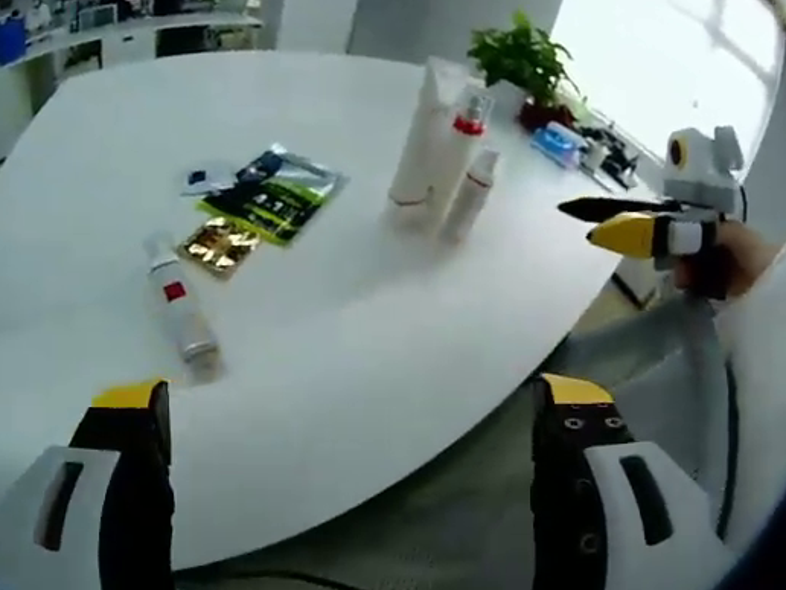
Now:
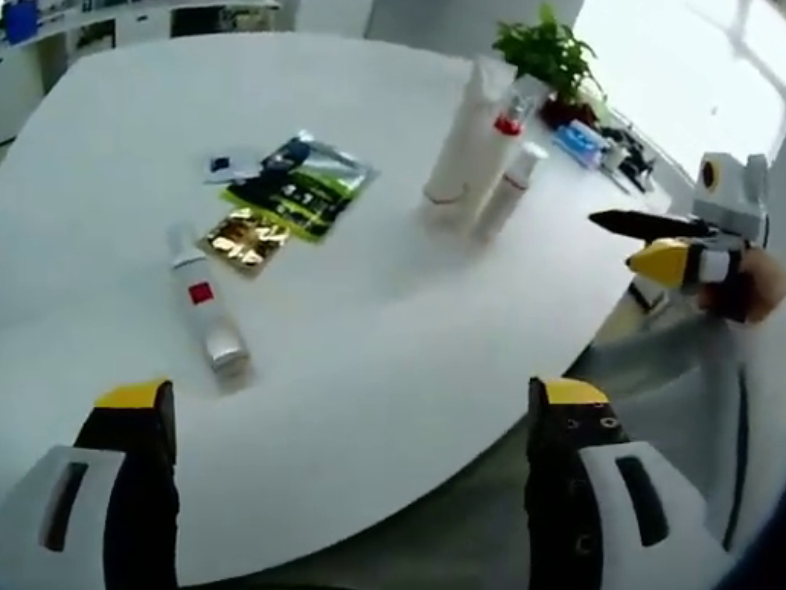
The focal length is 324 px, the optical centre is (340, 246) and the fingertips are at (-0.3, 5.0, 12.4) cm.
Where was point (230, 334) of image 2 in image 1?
[200, 329]
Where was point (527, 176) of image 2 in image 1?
[490, 172]
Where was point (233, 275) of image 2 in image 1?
[208, 278]
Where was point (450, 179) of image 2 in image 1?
[413, 180]
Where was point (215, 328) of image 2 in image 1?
[187, 324]
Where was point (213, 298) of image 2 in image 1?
[185, 296]
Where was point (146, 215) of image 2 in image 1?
[127, 227]
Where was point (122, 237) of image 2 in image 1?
[105, 246]
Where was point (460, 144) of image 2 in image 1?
[420, 147]
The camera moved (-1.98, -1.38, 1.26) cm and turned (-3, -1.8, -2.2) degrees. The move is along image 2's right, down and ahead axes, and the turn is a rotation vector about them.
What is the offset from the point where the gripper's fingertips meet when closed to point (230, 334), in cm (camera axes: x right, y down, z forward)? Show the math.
Same point in image 1: (200, 329)
Lens distortion: small
Corrected for the turn = (200, 329) rotated by (3, 1.8, 2.2) degrees = (211, 305)
Parallax in y = 305 - 334 = -29 px
Pixels from centre = 305 - 246 = 59 px
Depth = (focal length * move down - pixels from centre * move ahead) / parallax = (324 * (-1.38) - 59 * 1.26) / (-29) = (-447.12 - 74.34) / (-29) = -521.46 / (-29) = 18.0 cm
Right of the camera: about -6.6 cm
Down from the camera: about 5.2 cm
Offset = (right, down, depth) - fingertips = (-6.6, 5.2, 18.0) - (-0.3, 5.0, 12.4) = (-6.3, 0.2, 5.6) cm
Would closing now pinch that exact spot? no
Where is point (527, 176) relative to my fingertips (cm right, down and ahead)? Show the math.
Same point in image 1: (490, 172)
Lens distortion: too large to triangulate
Estimated depth: about 27.5 cm
Right of the camera: about 18.4 cm
Down from the camera: about -6.9 cm
Offset = (right, down, depth) - fingertips = (18.4, -6.9, 27.5) - (-0.3, 5.0, 12.4) = (18.7, -11.9, 15.1) cm
Would closing now pinch that exact spot? no
